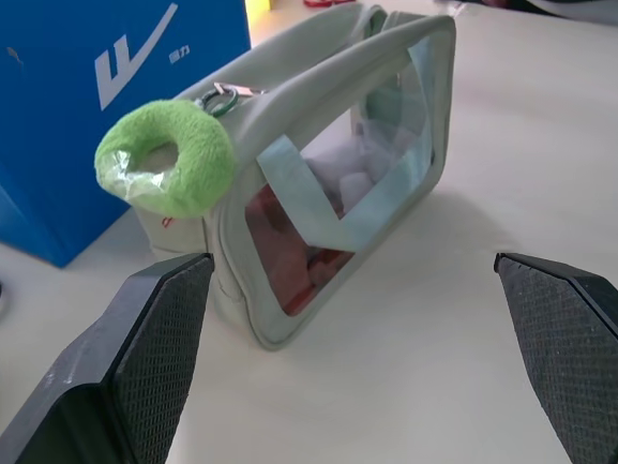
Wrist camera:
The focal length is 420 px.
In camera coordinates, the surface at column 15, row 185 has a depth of 28.8 centimeters.
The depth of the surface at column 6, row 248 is 36.6 centimeters.
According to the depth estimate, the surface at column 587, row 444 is 6.7 centimeters from the camera.
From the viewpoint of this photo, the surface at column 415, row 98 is 30.6 centimeters away.
